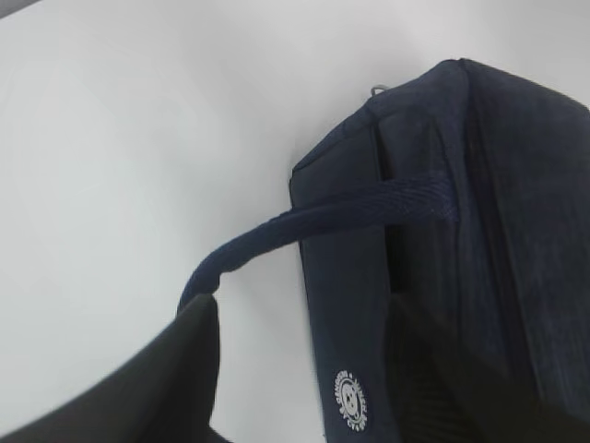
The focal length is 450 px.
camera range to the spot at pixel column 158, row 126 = 33.4cm
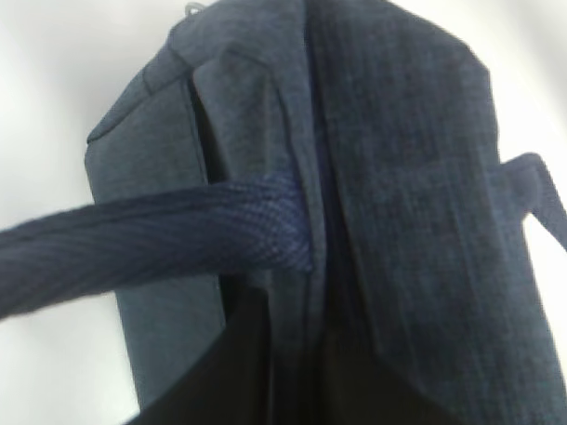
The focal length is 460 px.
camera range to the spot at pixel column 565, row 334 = 37.7cm
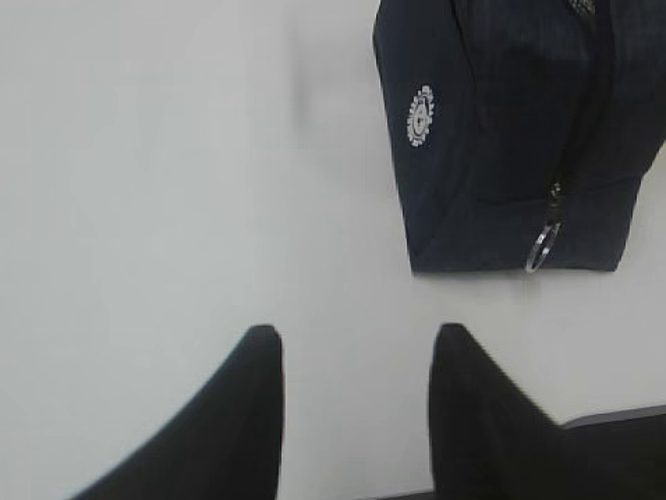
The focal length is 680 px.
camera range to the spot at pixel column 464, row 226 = 35.1cm
